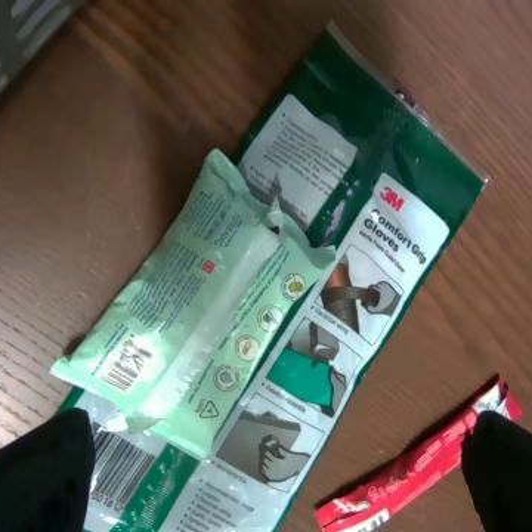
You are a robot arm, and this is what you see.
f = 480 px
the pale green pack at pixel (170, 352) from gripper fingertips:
0.132 m
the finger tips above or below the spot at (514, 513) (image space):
above
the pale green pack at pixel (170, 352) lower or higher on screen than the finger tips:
higher
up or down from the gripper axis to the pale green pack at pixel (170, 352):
down
